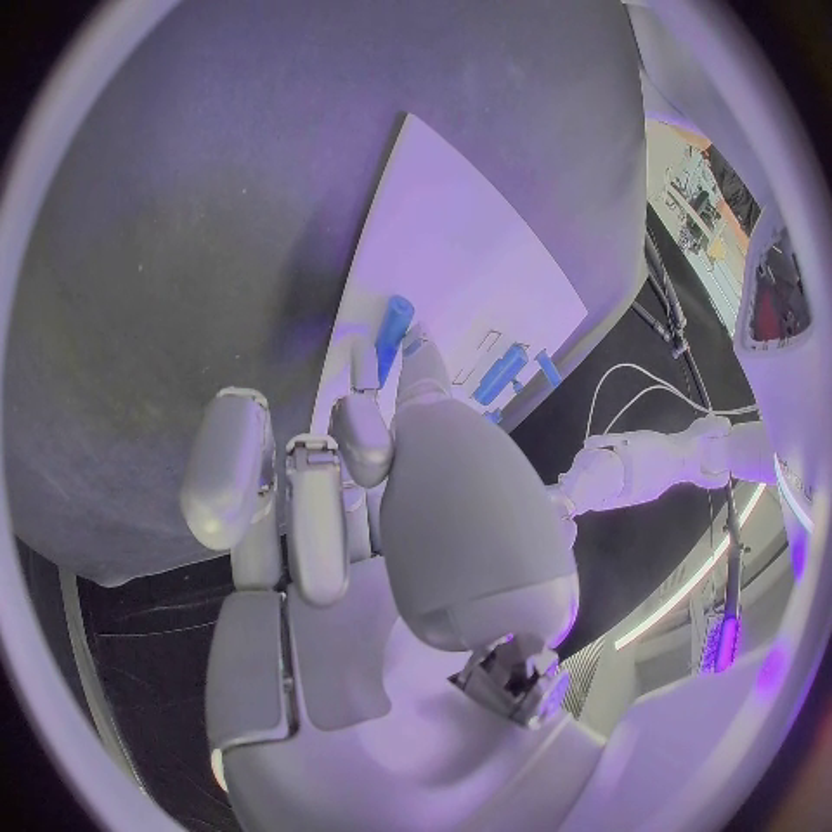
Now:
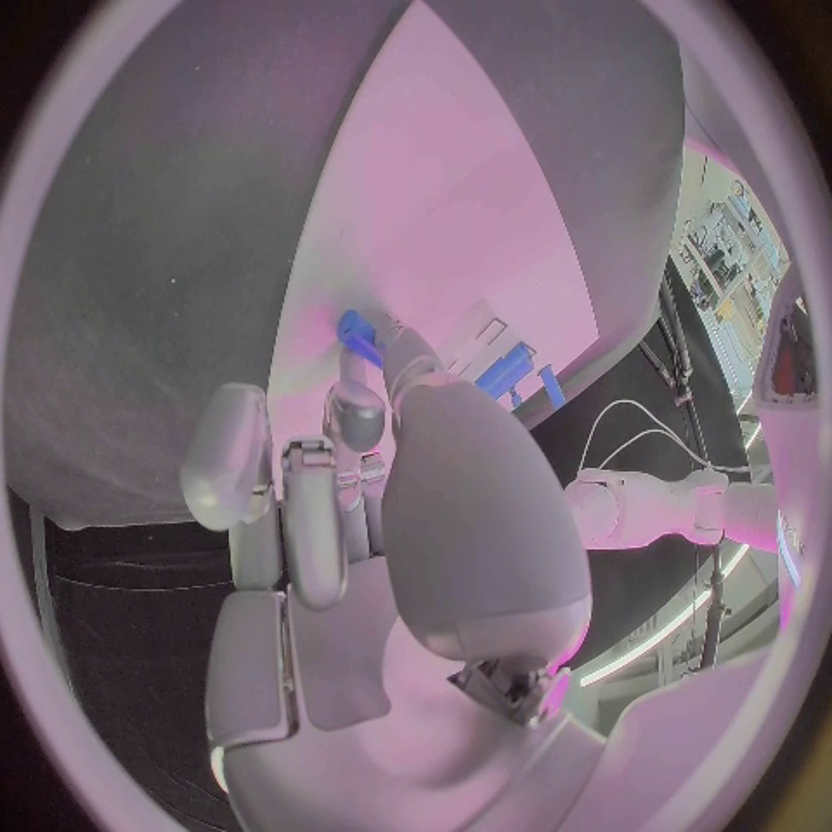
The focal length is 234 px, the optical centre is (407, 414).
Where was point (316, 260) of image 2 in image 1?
[353, 320]
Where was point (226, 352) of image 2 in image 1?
[278, 399]
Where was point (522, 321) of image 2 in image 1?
[514, 325]
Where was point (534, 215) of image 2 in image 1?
[516, 245]
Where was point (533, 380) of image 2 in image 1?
[530, 366]
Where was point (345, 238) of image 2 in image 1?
[375, 301]
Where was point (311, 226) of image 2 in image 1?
[349, 297]
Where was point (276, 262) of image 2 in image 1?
[321, 326]
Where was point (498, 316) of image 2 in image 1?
[493, 328]
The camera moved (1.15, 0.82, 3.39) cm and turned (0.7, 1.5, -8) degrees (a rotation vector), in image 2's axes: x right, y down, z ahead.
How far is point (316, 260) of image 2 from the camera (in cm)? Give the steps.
Match in image 1: (353, 320)
Lens distortion: too large to triangulate
Estimated depth ≈ 8.3 cm
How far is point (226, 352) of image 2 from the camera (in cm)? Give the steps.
Match in image 1: (278, 399)
Lens distortion: too large to triangulate
Estimated depth ≈ 9.8 cm
